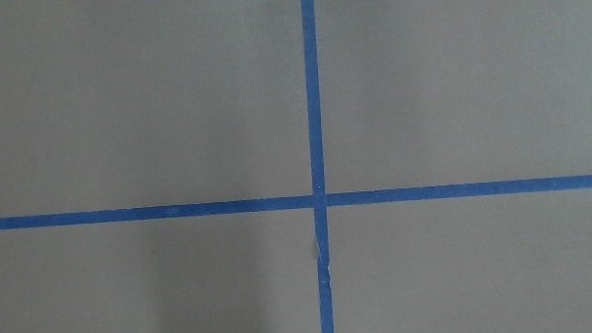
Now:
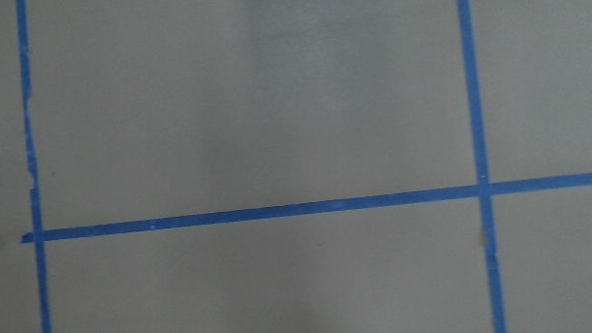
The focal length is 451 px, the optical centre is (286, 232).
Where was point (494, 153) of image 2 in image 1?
[331, 164]
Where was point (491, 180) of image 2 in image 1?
[326, 190]
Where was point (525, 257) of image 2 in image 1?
[358, 271]
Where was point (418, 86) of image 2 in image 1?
[257, 90]
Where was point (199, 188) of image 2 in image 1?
[28, 188]
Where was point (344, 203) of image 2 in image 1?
[178, 209]
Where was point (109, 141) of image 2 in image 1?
out of view
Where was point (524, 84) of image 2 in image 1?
[363, 93]
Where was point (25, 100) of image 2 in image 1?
out of view
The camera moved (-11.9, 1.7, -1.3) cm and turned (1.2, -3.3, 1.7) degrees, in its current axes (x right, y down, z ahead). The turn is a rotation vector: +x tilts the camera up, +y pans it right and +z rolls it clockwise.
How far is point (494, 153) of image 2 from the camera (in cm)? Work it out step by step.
Same point in image 1: (331, 164)
Lens distortion: small
Corrected for the turn = (331, 164) rotated by (-1.2, 3.3, -1.7) degrees = (355, 171)
Disparity in x = 355 - 494 = -139 px
Pixels from centre = 355 - 286 = 69 px
Depth = (focal length · move right - pixels from centre · move ahead) / disparity = (451 · (-11.9) - 69 · (-1.3)) / (-139) = (-5366.9 - (-89.7)) / (-139) = -5277.2 / (-139) = 38.0 cm
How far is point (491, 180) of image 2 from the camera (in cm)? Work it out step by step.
Same point in image 1: (326, 190)
Lens distortion: small
Corrected for the turn = (326, 190) rotated by (-1.2, 3.3, -1.7) degrees = (351, 198)
Disparity in x = 351 - 491 = -140 px
Pixels from centre = 351 - 286 = 65 px
Depth = (focal length · move right - pixels from centre · move ahead) / disparity = (451 · (-11.9) - 65 · (-1.3)) / (-140) = (-5366.9 - (-84.5)) / (-140) = -5282.4 / (-140) = 37.7 cm
